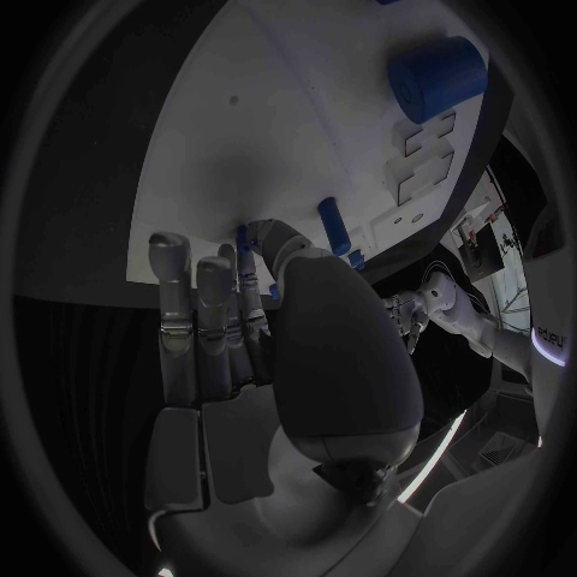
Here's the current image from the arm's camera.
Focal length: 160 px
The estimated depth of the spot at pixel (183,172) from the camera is 6.3 cm.
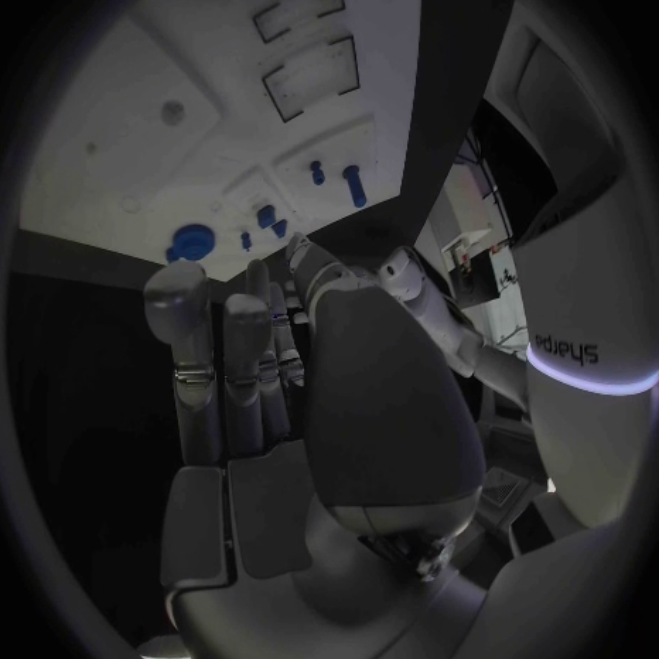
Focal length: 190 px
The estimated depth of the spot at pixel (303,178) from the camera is 19.8 cm.
